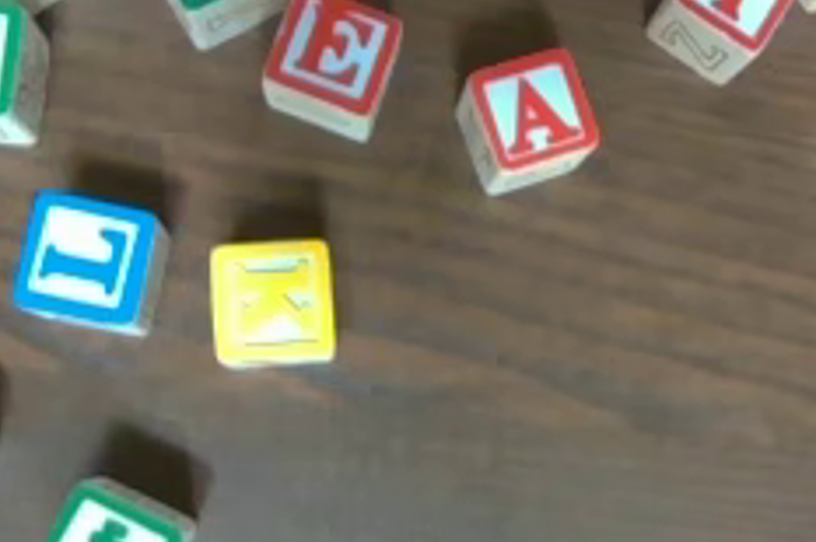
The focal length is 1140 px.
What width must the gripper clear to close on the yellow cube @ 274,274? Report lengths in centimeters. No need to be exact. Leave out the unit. 3
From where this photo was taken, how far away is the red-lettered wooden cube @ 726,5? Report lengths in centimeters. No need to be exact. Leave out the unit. 32
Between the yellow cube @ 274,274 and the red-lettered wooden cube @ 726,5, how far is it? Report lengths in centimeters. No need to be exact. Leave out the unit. 15
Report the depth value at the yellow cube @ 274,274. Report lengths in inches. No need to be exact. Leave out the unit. 11
